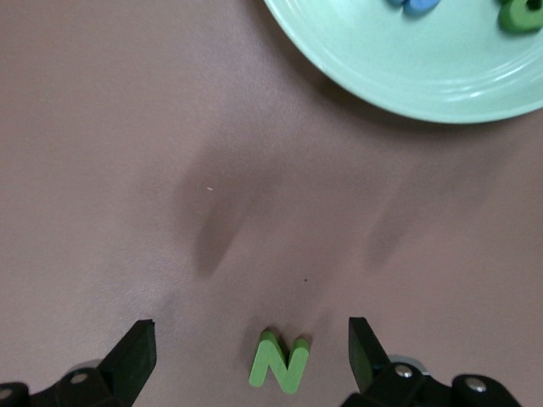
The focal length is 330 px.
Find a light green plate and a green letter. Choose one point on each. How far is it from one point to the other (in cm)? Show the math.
Light green plate: at (445, 65), depth ≈ 15.5 cm
Green letter: at (270, 356), depth ≈ 18.3 cm
Difference in the image plane ≈ 17.3 cm
Depth difference = 18.3 - 15.5 = 2.8 cm
Straight-line distance = √(difference in the image plane² + depth difference²) = √(17.3² + 2.8²) = 17.5 cm
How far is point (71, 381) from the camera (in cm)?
10.1
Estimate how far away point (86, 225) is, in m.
0.175
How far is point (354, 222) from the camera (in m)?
0.177
